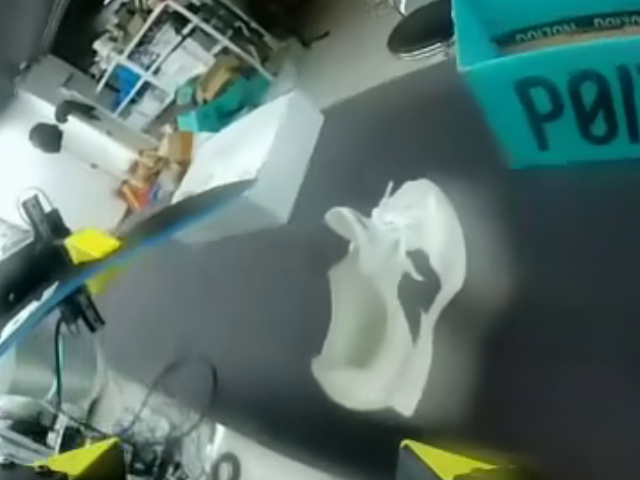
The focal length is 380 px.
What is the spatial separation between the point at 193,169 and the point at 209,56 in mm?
3067

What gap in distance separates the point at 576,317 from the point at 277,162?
55.5 centimetres

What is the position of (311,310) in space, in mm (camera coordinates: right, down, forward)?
(-12, 101, 541)

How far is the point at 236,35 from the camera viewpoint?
3.356 m

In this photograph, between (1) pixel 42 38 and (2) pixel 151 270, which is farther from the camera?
(1) pixel 42 38

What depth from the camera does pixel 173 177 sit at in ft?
13.853

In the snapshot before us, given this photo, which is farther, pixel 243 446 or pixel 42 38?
pixel 42 38

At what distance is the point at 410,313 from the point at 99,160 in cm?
525.8

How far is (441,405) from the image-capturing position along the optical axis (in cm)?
34.8

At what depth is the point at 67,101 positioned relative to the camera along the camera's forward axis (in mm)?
4053

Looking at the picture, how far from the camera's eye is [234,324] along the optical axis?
0.645 meters

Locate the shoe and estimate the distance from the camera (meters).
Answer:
[398, 317], 0.345 meters

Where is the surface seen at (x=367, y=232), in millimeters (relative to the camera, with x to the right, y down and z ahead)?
(43, -7, 346)

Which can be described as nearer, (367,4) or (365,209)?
(365,209)

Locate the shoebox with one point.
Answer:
[631, 97]

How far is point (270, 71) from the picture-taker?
3506 mm

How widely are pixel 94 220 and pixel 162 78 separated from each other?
6.804 feet

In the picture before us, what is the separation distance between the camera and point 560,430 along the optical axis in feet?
0.848

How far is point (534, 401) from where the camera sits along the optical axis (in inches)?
11.39
